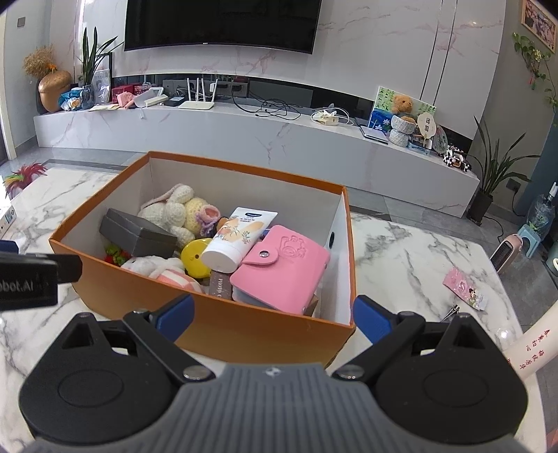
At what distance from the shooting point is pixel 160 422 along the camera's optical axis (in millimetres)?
37

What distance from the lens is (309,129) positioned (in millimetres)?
1290

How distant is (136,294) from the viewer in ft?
0.65

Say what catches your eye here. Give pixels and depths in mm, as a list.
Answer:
- pink wallet [283,268]: 256 mm
- pink packet [466,293]: 367 mm

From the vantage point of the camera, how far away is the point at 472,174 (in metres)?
1.27

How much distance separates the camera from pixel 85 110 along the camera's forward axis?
1.31 m

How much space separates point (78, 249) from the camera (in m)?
0.24

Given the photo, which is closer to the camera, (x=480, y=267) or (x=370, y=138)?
(x=480, y=267)

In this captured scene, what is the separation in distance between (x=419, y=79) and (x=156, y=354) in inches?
67.89

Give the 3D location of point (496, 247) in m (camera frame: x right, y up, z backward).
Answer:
(1.446, -0.086, -1.253)

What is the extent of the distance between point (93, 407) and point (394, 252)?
467mm

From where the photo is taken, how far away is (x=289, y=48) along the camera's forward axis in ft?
3.74

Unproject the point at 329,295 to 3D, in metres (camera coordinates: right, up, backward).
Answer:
(0.062, -0.068, -0.287)

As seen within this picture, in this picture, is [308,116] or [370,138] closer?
[370,138]

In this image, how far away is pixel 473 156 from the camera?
4.360 ft

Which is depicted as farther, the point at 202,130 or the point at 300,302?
the point at 202,130

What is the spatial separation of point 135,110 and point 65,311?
1.49 m

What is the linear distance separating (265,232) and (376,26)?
4.896 feet
